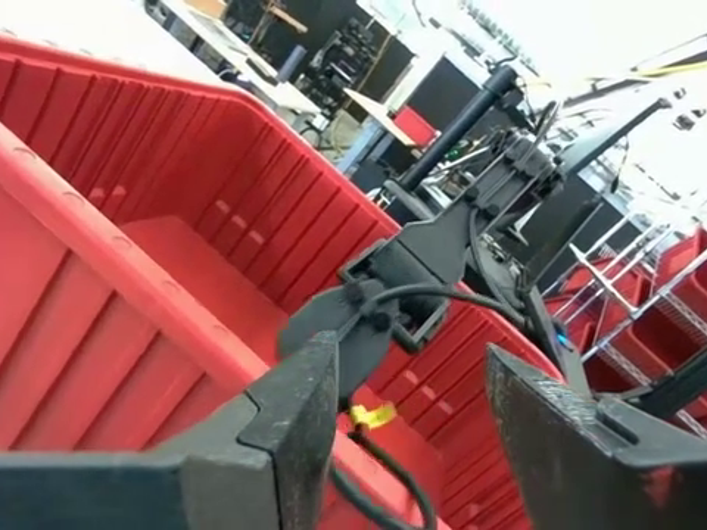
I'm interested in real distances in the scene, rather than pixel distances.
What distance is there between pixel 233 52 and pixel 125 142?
7.526 feet

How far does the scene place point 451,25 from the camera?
4607 mm

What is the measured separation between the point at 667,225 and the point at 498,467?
246.2 cm

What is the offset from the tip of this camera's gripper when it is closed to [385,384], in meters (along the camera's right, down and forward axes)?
(0.030, 0.141, 0.532)

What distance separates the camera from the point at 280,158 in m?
0.613

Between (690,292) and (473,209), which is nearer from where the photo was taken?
(473,209)

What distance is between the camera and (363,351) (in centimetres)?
30.5

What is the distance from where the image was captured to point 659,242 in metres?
2.427

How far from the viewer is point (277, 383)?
3.19 inches

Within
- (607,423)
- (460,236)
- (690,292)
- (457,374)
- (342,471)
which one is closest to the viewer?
(607,423)

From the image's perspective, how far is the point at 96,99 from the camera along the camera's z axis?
39.4 centimetres

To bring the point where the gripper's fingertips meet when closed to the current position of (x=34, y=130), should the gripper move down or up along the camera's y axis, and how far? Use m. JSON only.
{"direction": "up", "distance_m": 0.121}

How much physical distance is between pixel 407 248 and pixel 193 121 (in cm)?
30.5

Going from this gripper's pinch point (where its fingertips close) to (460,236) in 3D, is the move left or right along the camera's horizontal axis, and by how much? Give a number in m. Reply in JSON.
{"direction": "right", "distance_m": 0.079}

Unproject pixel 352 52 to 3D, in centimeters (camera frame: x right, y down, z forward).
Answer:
(-0.6, -213.7, 480.3)

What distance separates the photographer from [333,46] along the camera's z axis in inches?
189.41

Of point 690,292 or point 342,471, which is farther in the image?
point 690,292

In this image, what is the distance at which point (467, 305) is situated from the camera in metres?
0.592

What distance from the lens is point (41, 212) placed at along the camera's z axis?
8.82 inches

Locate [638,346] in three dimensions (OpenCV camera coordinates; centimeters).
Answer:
(122.3, 35.1, 200.4)

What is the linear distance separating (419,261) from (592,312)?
234.0 centimetres

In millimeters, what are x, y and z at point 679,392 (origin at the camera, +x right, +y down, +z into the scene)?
(453, 177, 645)

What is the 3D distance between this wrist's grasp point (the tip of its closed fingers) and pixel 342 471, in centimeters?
14.0

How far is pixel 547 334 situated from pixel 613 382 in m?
1.217

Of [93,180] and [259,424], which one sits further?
[93,180]

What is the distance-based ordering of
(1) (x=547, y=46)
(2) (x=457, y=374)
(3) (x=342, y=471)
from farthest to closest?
(1) (x=547, y=46), (2) (x=457, y=374), (3) (x=342, y=471)

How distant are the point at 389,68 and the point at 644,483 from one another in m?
5.120
